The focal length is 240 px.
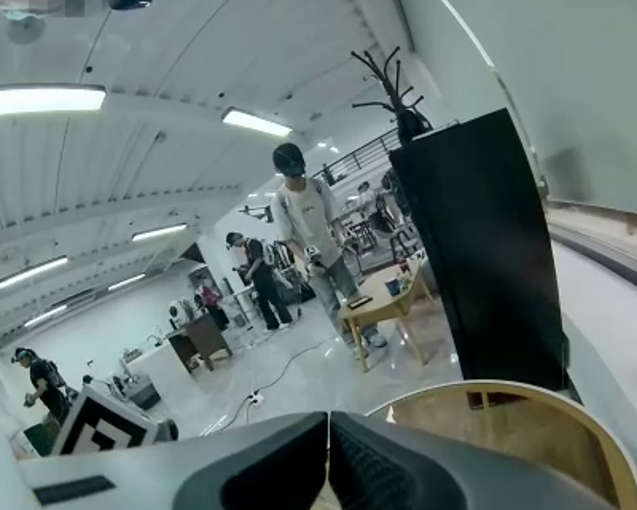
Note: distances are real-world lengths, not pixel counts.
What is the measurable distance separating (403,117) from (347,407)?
1572 mm

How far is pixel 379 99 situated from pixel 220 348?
15.071 feet

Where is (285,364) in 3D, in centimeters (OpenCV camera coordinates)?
(-33.8, 107.5, 222.7)

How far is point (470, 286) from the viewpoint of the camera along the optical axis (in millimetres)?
708

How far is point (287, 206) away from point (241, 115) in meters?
1.506

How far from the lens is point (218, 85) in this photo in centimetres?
227.7

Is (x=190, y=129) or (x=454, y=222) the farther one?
(x=190, y=129)

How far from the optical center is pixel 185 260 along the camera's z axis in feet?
16.276

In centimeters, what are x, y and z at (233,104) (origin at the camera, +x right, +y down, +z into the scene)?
(-101.6, -182.2, 268.8)

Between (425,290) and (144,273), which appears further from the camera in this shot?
(144,273)

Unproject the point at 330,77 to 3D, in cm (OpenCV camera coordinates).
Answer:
(12.7, -236.3, 293.2)

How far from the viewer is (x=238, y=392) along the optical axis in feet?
6.686

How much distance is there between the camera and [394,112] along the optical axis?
1.134 meters

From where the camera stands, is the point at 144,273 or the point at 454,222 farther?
the point at 144,273

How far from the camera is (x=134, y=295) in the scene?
4.458 m

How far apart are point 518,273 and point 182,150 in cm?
375.3

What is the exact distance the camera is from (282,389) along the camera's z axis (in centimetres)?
175.2

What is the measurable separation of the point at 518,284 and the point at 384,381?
0.977 m

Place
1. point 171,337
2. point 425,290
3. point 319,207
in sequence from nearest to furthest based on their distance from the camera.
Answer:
point 319,207 < point 425,290 < point 171,337

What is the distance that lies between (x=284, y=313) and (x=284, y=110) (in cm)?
297.6

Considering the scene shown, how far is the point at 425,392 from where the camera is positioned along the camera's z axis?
19.69 inches

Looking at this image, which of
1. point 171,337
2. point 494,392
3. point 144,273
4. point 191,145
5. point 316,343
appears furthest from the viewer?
point 144,273

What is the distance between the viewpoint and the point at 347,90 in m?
3.375
